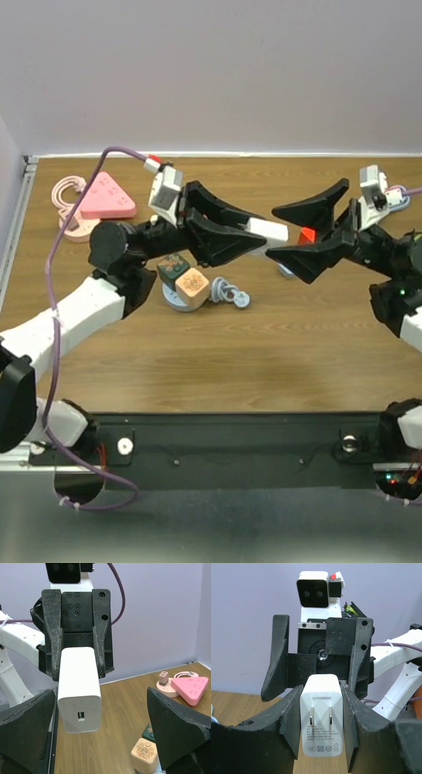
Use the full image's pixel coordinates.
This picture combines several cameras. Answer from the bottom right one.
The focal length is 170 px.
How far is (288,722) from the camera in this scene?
8.6 cm

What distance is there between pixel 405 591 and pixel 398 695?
0.432 m

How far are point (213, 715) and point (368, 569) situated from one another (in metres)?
0.778

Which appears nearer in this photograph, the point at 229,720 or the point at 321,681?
the point at 321,681

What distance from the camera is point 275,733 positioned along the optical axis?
0.069 metres

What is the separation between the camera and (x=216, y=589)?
2.147ft

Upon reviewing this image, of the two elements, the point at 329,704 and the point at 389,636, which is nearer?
the point at 329,704

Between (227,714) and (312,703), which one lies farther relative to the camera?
(227,714)

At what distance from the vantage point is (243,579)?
0.638 meters

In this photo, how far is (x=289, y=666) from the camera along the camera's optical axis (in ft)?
0.802

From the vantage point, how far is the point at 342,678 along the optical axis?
24.9cm

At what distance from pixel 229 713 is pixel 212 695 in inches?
6.02

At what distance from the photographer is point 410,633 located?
0.412 m

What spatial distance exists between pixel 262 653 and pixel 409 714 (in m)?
0.736

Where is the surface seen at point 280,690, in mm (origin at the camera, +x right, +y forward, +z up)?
(-43, 211, -26)

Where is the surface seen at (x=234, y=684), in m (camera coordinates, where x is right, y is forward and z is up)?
(-0.374, 0.816, -0.074)

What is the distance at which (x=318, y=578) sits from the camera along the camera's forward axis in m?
0.223
